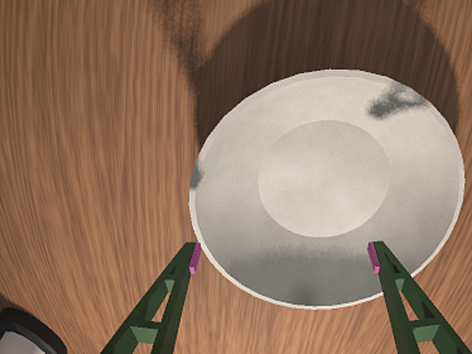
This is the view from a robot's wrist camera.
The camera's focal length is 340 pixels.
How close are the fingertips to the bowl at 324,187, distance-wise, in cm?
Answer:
5.7 cm
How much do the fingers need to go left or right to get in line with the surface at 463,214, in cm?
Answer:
right by 12.2 cm
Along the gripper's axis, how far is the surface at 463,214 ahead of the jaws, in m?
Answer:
0.057 m
